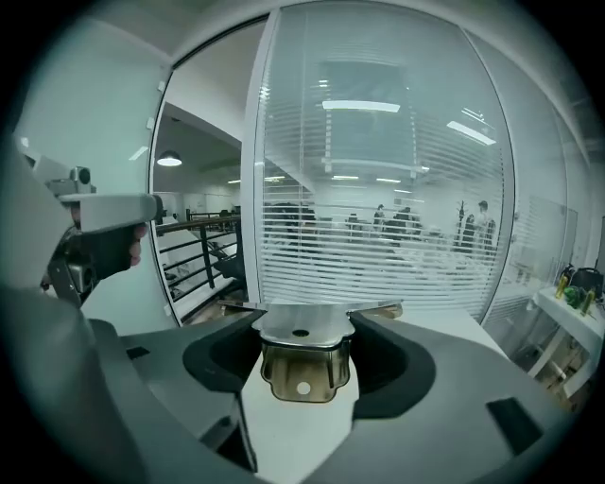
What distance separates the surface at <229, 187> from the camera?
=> 5.25 m
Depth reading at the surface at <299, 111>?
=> 0.39 m
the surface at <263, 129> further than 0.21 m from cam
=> yes
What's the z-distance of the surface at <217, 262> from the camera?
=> 1.49 m
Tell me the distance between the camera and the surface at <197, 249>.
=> 1.67 m
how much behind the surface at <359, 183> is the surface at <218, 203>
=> 5.06 m
